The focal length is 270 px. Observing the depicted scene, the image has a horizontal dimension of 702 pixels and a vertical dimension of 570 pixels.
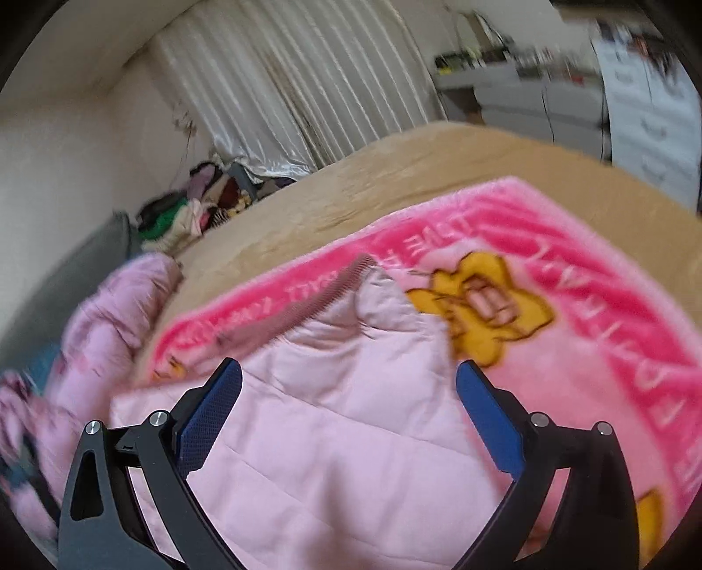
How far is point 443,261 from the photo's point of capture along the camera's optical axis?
389mm

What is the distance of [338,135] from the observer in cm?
217.6

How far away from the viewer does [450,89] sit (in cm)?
190.0

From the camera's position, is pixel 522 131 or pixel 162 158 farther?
pixel 162 158

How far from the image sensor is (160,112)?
1771 millimetres

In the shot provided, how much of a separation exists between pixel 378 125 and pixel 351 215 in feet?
6.604

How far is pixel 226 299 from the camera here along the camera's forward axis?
0.630 m

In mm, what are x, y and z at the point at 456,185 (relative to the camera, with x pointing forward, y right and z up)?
(563, 253, 242)

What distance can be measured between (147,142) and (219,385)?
3.192 metres

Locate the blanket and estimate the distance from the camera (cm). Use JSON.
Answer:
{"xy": [571, 351], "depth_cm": 19.9}

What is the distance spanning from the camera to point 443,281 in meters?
0.368

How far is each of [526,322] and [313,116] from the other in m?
2.424

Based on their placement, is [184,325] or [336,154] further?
[336,154]

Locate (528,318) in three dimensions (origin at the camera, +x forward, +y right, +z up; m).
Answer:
(0.257, 0.205, -0.034)

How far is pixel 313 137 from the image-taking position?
84.22 inches

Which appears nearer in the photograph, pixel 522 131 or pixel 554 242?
pixel 554 242

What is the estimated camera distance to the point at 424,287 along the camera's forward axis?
37.6 centimetres

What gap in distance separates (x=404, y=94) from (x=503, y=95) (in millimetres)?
1080
